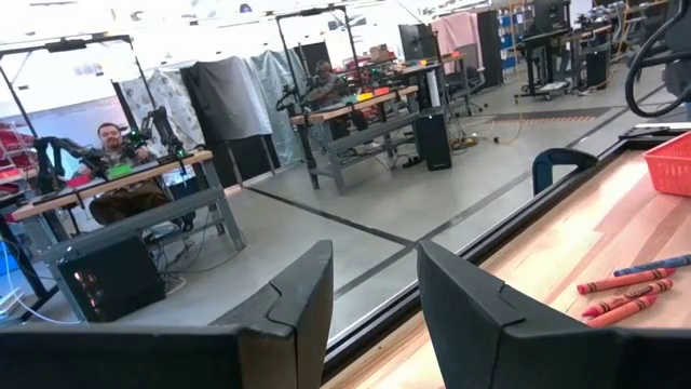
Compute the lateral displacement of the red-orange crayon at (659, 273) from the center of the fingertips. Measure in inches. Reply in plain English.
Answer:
The horizontal offset in the image from the tool tip to the red-orange crayon at (659, 273) is 11.4 inches right.
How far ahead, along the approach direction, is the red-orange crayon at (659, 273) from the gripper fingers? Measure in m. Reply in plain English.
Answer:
Looking down the gripper's axis, the fingertips are behind the red-orange crayon at (659, 273) by 0.193 metres.
